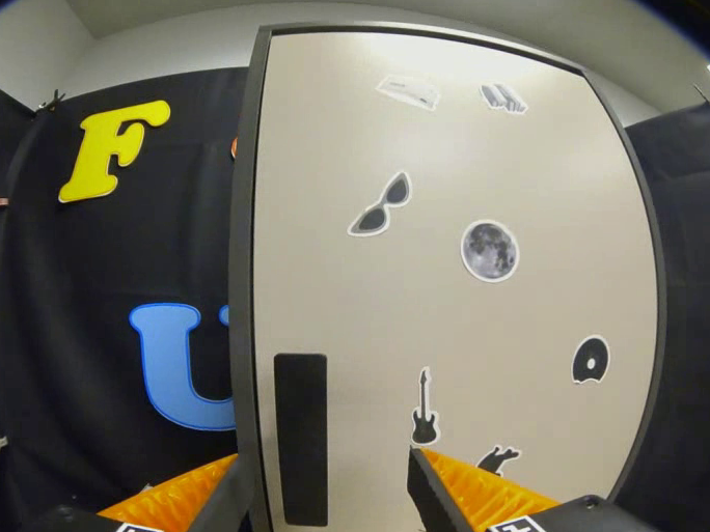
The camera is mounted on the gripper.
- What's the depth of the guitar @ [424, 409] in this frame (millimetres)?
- 207 millimetres, roughly.
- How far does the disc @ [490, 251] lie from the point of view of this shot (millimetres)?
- Depth: 229 millimetres.
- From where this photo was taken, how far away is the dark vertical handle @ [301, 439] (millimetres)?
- I'd say 193 millimetres.
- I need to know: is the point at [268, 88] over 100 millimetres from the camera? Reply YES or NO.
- YES
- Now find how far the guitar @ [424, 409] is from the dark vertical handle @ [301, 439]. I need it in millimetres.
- About 86 millimetres, straight-line.
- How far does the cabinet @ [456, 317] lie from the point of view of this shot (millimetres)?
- Estimated at 219 millimetres.
